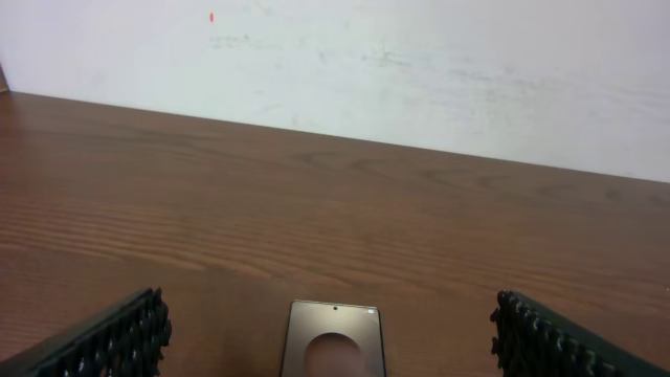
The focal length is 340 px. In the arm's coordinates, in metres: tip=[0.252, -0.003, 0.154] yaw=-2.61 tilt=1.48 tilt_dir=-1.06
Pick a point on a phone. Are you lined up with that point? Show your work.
Phone: pixel (333, 347)
Where the gripper would land if lowered vertically: below the image
Offset right in the image ≈ 0.023 m
Offset up in the image ≈ 0.099 m
Image right, in the arm's axes = (cos(yaw), sin(yaw)) = (cos(-2.61), sin(-2.61)) = (-0.862, -0.507)
Image up, in the arm's axes = (-sin(yaw), cos(yaw)) = (0.507, -0.862)
Move = offset right * image right + offset up * image up = 0.023 * (-0.862, -0.507) + 0.099 * (0.507, -0.862) = (0.030, -0.097) m
New position = tip + move = (0.252, -0.003) + (0.030, -0.097) = (0.282, -0.100) m
Distance to move = sqrt(0.030^2 + (-0.097)^2) = 0.102 m
Lined up (within 0.02 m)? 0.102 >= 0.02, so no
